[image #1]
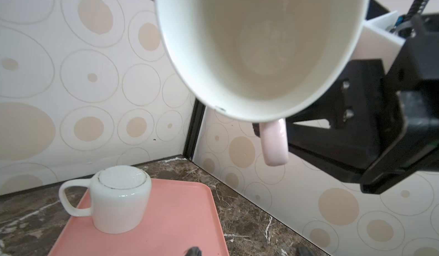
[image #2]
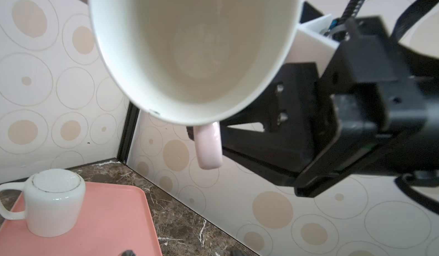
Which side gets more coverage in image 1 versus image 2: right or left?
left
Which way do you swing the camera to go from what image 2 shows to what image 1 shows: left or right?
left
